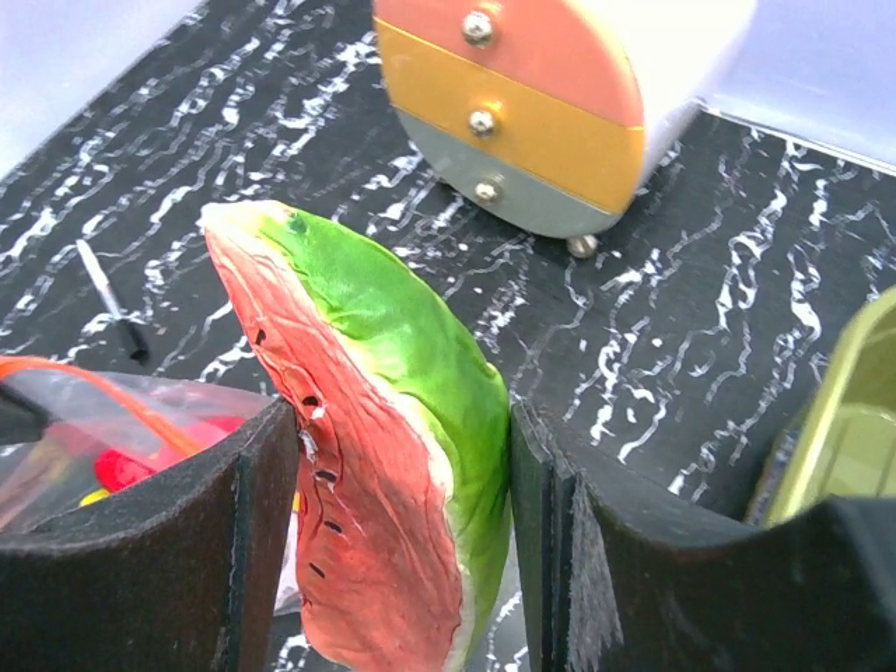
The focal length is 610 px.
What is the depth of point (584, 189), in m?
0.435
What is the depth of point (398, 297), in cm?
12.6
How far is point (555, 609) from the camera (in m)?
0.101
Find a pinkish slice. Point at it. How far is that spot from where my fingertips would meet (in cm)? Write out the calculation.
Where the fingertips would meet: pixel (406, 412), depth ~ 14.9 cm
Pinkish slice: pixel (378, 478), depth ~ 13.2 cm
Forward = object depth - fingertip depth = 13.2 - 14.9 = -1.7 cm
Right of the fingertips ~ -0.5 cm
Down from the fingertips ~ 1.2 cm
Total distance = sqrt(forward**2 + right**2 + down**2) = sqrt((-1.7)**2 + (-0.5)**2 + 1.2**2) = 2.1 cm
